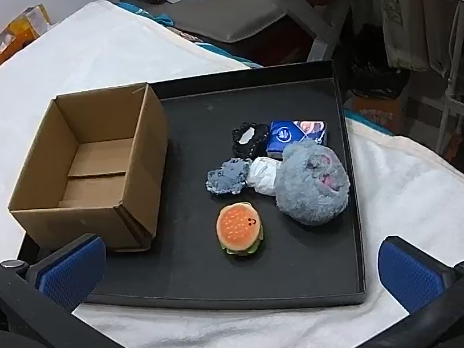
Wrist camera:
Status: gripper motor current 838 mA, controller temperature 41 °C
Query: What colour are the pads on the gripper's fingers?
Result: Blue and black
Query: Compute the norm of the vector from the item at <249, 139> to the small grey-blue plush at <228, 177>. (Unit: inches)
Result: 2.5
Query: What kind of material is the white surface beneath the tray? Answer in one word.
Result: Cloth
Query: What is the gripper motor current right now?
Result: The gripper motor current is 838 mA.
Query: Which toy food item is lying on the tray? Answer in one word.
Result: Burger
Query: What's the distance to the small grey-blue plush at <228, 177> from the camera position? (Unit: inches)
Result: 20.3
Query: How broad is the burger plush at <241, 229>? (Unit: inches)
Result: 2.0
